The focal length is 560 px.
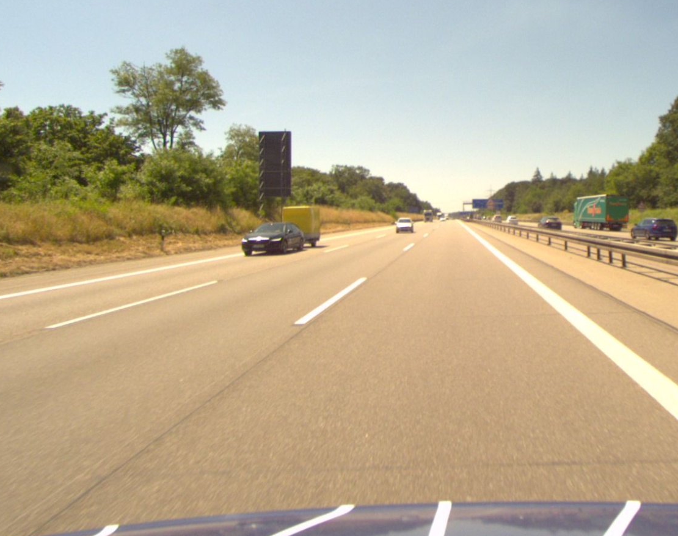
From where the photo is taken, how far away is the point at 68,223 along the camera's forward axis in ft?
84.1

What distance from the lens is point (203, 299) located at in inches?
497

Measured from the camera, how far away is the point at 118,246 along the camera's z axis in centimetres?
2708

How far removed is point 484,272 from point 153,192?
30069 millimetres

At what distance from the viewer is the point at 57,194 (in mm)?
32979

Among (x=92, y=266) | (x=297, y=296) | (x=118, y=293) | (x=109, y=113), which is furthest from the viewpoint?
(x=109, y=113)

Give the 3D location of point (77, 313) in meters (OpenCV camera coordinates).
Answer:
(-4.71, 0.79, 11.76)

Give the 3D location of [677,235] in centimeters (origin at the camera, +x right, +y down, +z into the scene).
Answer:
(1906, -172, 2807)

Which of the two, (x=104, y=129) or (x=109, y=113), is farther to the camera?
(x=109, y=113)

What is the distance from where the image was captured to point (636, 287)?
11047mm

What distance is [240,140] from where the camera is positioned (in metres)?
64.0

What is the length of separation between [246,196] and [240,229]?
13292mm

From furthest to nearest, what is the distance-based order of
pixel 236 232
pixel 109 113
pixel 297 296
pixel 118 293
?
pixel 109 113
pixel 236 232
pixel 118 293
pixel 297 296

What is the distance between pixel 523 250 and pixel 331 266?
8782mm

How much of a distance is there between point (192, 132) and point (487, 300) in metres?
54.0

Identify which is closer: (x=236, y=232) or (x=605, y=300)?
(x=605, y=300)

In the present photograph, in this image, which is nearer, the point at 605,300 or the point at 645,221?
the point at 605,300

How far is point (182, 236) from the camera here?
110 ft

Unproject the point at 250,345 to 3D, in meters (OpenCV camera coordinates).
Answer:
(-1.07, 1.00, 7.97)

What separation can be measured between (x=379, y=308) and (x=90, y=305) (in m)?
6.23

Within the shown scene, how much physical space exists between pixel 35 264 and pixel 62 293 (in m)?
6.82

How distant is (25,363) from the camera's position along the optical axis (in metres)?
7.73

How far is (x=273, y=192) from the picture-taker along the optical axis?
2065 inches
